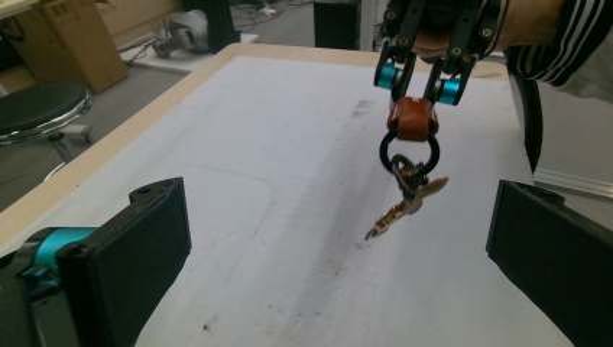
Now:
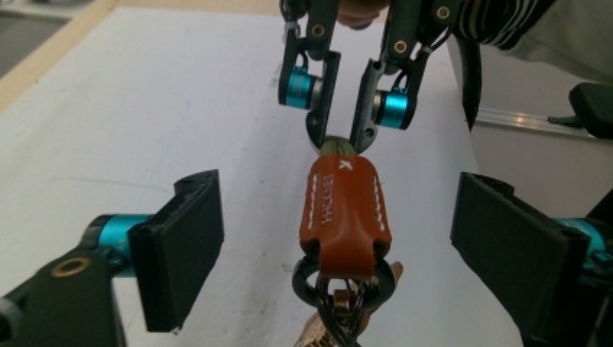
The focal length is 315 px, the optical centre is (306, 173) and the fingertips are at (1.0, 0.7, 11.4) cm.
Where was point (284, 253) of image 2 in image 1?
[356, 236]
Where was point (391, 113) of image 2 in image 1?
[447, 93]
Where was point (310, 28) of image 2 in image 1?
[398, 39]
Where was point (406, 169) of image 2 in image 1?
[466, 185]
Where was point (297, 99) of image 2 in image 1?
[385, 81]
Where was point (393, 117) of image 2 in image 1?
[448, 96]
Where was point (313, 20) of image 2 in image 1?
[400, 35]
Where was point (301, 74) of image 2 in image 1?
[390, 66]
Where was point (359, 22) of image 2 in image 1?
[431, 53]
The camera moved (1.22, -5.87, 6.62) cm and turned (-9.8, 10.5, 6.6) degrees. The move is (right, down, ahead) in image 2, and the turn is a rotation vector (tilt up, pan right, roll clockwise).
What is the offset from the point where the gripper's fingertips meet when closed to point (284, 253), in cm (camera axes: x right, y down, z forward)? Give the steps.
In image 1: (356, 236)
Lens distortion: small
With the camera's turn undone = (356, 236) rotated by (9.8, -10.5, -6.6) degrees = (301, 178)
Disparity in y = 178 - 253 = -75 px
Pixels from centre = 178 - 173 = 5 px
Depth = (focal length * move down - pixels from centre * move ahead) / disparity = (315 * (-5.87) - 5 * 6.62) / (-75) = (-1849.05 - 33.1) / (-75) = -1882.15 / (-75) = 25.1 cm
Right of the camera = (x - centre x) * depth / focal length = (284 - 306) * 25.1 / 315 = -1.8 cm
Down from the camera = (y - centre y) * depth / focal length = (253 - 173) * 25.1 / 315 = 6.4 cm
From the fingertips = (right, down, depth) - fingertips = (-1.8, 6.4, 25.1) - (1.0, 0.7, 11.4) = (-2.8, 5.7, 13.7) cm
Between the fingers? no
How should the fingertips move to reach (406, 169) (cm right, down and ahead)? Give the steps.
In image 1: (466, 185)
Lens distortion: small
With the camera's turn undone = (466, 185) rotated by (9.8, -10.5, -6.6) degrees = (398, 118)
Disparity in y = 118 - 169 = -51 px
Pixels from centre = 118 - 173 = -55 px
Depth = (focal length * move down - pixels from centre * move ahead) / disparity = (315 * (-5.87) - (-55) * 6.62) / (-51) = (-1849.05 - (-364.1)) / (-51) = -1484.95 / (-51) = 29.1 cm
Right of the camera = (x - centre x) * depth / focal length = (406 - 306) * 29.1 / 315 = 9.2 cm
Down from the camera = (y - centre y) * depth / focal length = (169 - 173) * 29.1 / 315 = -0.4 cm
From the fingertips = (right, down, depth) - fingertips = (9.2, -0.4, 29.1) - (1.0, 0.7, 11.4) = (8.2, -1.1, 17.7) cm
Between the fingers? no
